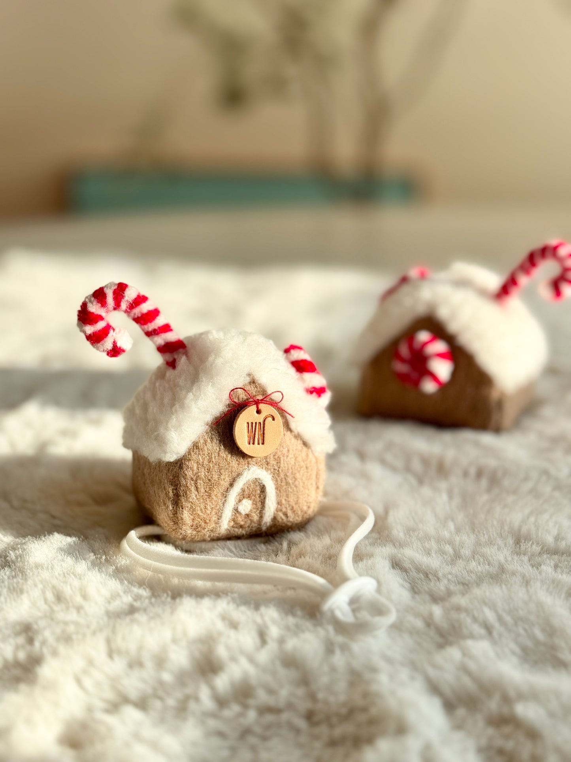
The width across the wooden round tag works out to 2.1 centimetres.
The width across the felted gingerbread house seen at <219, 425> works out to 8.9 centimetres.
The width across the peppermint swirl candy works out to 2.9 centimetres.
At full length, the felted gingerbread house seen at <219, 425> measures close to 12.5 centimetres.
